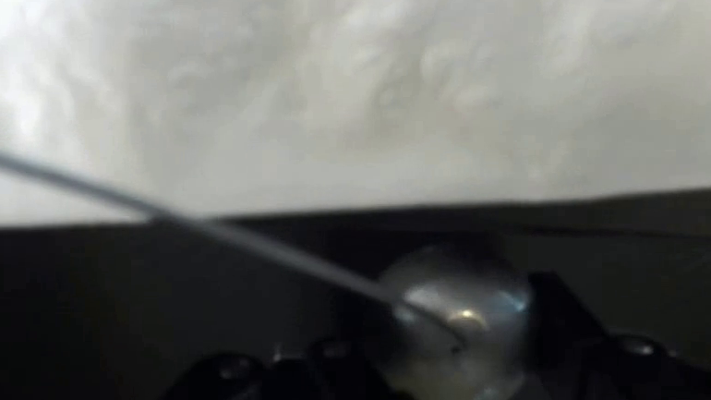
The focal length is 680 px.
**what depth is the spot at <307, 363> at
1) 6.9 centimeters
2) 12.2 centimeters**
2

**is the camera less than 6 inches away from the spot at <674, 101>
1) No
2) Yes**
2

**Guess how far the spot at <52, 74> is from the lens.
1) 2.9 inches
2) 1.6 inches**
1

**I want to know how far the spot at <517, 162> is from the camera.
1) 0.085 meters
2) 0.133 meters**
1

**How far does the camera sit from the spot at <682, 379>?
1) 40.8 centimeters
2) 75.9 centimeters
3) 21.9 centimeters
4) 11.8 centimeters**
4

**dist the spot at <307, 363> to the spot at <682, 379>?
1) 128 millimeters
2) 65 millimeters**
2

